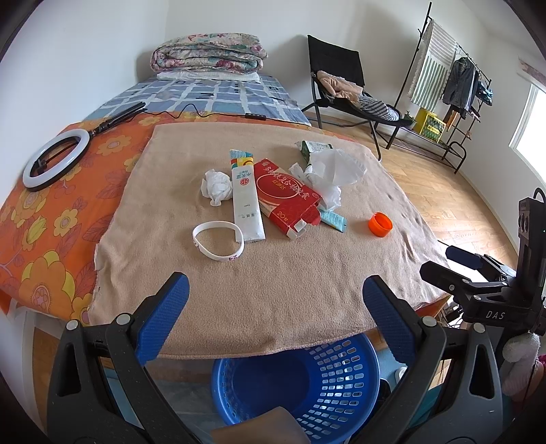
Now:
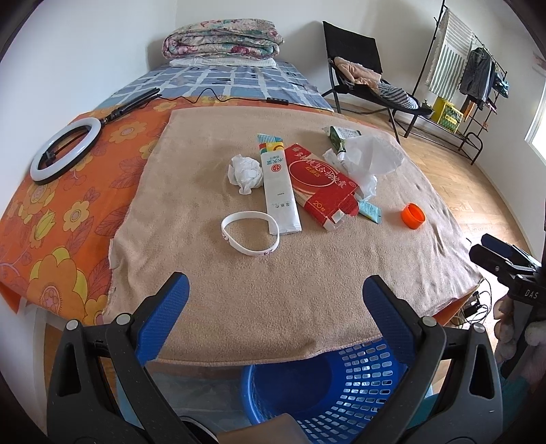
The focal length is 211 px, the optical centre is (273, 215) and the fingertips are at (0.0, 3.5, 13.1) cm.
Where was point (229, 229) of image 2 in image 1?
[199, 237]
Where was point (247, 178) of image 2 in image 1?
[217, 191]
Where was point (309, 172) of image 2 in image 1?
[275, 185]
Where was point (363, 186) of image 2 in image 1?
[326, 197]
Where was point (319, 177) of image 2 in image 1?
[284, 189]
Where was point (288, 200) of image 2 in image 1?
[253, 211]
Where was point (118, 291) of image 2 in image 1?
[102, 290]
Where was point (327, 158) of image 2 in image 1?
[293, 172]
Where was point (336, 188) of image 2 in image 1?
[299, 199]
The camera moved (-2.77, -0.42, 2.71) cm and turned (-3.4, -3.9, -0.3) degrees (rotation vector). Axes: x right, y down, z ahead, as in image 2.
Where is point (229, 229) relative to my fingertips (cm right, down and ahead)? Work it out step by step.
Match in image 1: (199, 237)
Lens distortion: too large to triangulate
Depth by eye ≈ 25.9 cm
Right of the camera ≈ -5.6 cm
Down from the camera ≈ 1.7 cm
Offset = (right, down, depth) − fingertips = (-5.6, 1.7, 25.9) − (0.0, 3.5, 13.1) = (-5.6, -1.8, 12.8) cm
Would the fingertips close on that exact spot? no
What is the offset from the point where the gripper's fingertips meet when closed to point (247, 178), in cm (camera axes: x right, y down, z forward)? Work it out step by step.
Match in image 1: (217, 191)
Lens distortion: too large to triangulate
Depth by eye ≈ 28.7 cm
Right of the camera = (x − centre x) × depth / focal length = (247 − 273) × 28.7 / 211 = -3.5 cm
Down from the camera = (y − centre y) × depth / focal length = (178 − 215) × 28.7 / 211 = -5.0 cm
Offset = (right, down, depth) − fingertips = (-3.5, -5.0, 28.7) − (0.0, 3.5, 13.1) = (-3.5, -8.5, 15.6) cm
Would the fingertips close on that exact spot? no
